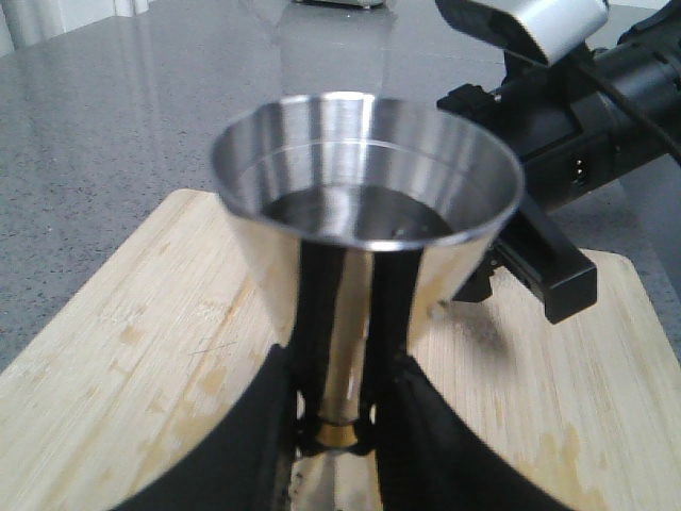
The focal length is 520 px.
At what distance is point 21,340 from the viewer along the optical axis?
24.5cm

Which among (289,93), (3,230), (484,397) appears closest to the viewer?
(484,397)

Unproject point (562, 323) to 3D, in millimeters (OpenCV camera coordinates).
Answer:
(107, 43, 254)

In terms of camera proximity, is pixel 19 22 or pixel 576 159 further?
pixel 19 22

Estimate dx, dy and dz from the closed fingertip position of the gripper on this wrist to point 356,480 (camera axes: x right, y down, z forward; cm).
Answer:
(0.5, 3.9, 3.8)

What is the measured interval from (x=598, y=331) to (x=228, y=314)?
175mm

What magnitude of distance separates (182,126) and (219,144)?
0.404 metres

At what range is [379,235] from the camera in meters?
0.102

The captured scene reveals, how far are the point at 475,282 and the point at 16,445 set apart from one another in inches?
7.08

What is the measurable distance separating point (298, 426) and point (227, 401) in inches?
5.22

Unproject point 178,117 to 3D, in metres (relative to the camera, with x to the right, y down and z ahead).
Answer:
(-0.147, -0.105, 0.475)

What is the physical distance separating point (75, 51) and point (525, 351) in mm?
593

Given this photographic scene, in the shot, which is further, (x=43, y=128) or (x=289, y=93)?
(x=289, y=93)

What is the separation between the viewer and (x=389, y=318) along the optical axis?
0.242ft

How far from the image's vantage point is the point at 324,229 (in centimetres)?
10.1

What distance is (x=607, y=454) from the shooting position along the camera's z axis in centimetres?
19.6

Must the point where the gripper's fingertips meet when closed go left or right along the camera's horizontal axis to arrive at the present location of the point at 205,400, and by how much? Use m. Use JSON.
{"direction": "left", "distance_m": 0.052}

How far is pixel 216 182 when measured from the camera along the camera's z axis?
0.074 meters

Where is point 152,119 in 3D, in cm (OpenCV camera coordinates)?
(-16.7, -10.1, 46.7)

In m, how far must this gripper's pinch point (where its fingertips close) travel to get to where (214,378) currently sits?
0.112

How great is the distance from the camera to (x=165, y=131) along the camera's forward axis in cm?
44.8

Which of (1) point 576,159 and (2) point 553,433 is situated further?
(1) point 576,159

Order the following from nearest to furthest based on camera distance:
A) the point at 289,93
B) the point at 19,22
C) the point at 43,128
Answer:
1. the point at 43,128
2. the point at 289,93
3. the point at 19,22

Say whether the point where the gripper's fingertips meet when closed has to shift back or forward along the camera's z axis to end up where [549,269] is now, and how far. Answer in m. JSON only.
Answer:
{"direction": "forward", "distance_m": 0.072}

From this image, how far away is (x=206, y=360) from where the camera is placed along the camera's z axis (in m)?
0.220

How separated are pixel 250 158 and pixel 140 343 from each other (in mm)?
162

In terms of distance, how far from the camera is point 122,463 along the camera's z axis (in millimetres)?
180
